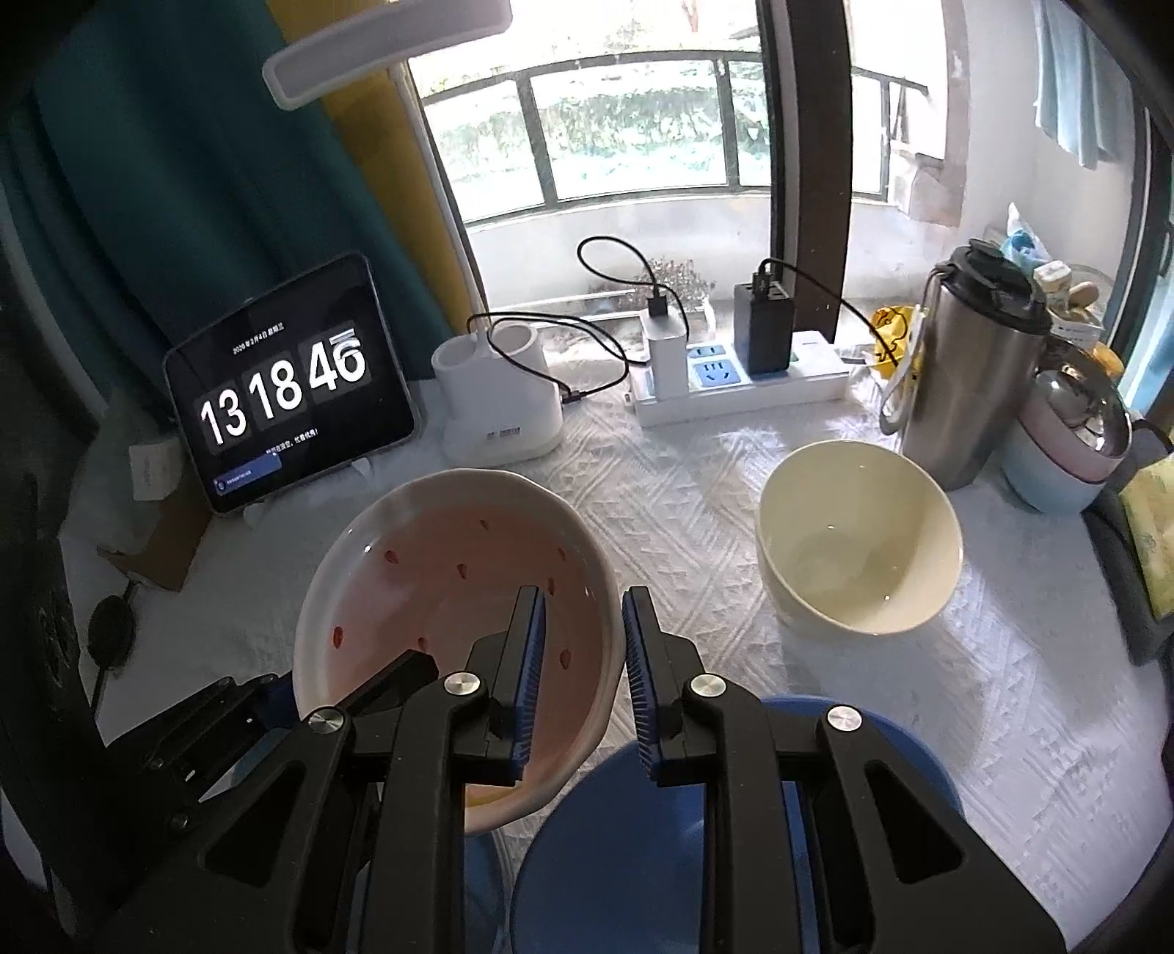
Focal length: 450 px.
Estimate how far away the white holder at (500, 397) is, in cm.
37.8
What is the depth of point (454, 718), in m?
0.071
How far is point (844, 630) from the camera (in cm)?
16.6
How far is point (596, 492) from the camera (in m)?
0.324
